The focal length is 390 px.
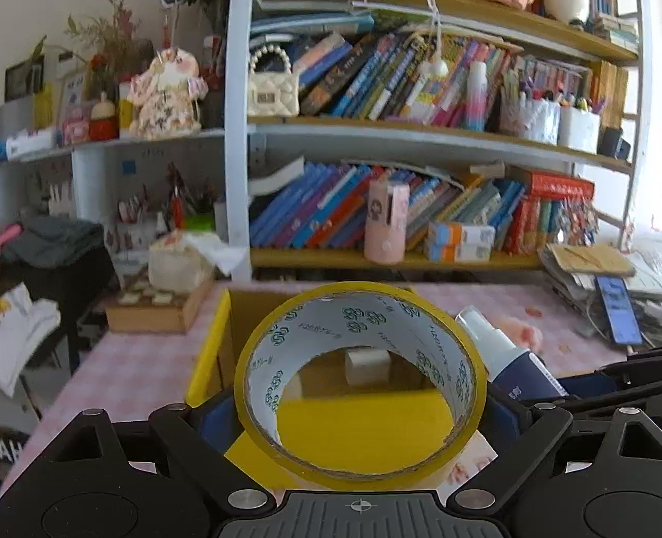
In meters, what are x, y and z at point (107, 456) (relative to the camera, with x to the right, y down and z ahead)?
(-0.048, 0.038, 0.065)

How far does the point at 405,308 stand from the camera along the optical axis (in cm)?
14.4

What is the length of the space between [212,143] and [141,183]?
236 mm

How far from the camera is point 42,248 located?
707mm

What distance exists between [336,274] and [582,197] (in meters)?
0.68

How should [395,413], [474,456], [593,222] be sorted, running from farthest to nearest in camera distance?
[593,222], [474,456], [395,413]

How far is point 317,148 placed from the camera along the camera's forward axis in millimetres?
957

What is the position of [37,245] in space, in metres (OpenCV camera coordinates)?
(-0.685, -0.065, 0.708)

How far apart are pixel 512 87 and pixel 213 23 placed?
2.314 feet

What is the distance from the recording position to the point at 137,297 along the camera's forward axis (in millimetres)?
597

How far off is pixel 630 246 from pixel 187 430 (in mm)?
1076

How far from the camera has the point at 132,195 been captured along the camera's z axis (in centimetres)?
97.2

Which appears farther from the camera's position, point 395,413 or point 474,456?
point 474,456

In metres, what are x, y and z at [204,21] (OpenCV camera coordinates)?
(-0.323, -0.615, 0.782)

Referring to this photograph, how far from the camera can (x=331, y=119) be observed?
2.335ft

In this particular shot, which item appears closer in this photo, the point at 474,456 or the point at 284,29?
the point at 474,456

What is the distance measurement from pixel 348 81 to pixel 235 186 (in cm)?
31.9

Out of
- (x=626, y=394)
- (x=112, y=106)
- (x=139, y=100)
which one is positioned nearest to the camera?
(x=626, y=394)

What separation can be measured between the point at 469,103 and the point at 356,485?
32.22 inches

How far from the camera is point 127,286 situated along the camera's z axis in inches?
24.84

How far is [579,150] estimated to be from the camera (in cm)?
71.5

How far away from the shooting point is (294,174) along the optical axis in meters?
0.77

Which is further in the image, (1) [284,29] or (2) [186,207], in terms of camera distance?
(2) [186,207]
